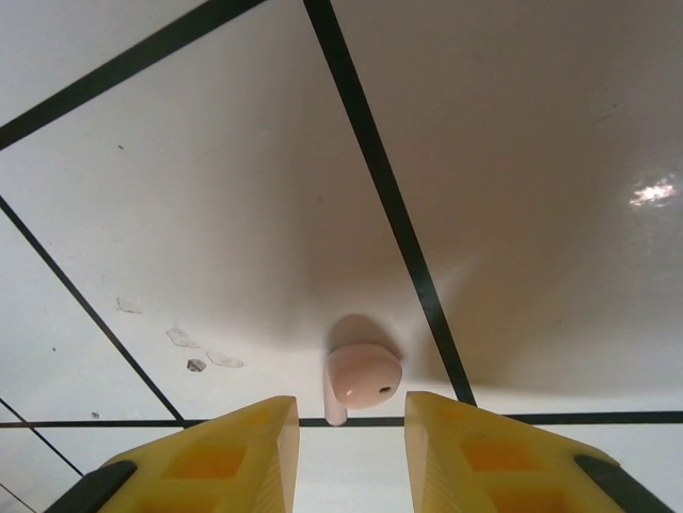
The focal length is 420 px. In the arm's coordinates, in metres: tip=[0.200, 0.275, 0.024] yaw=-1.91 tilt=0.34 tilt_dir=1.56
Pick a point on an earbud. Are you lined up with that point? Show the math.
Earbud: pixel (364, 373)
Where the gripper would land: (353, 409)
Error right in the image: about 0.001 m
Error up in the image: about 0.008 m
Image right, in the arm's axes = (cos(yaw), sin(yaw)) = (cos(-1.91), sin(-1.91)) = (-0.333, -0.943)
Image up, in the arm's axes = (-sin(yaw), cos(yaw)) = (0.943, -0.333)
Move = error right * image right + error up * image up = 0.001 * (-0.333, -0.943) + 0.008 * (0.943, -0.333) = (0.007, -0.004) m
Goal = tip + move = (0.200, 0.275) + (0.007, -0.004) = (0.207, 0.271) m
Length of the move = sqrt(0.007^2 + (-0.004)^2) = 0.008 m
Lined up (within 0.02 m)? 0.008 < 0.02, so yes
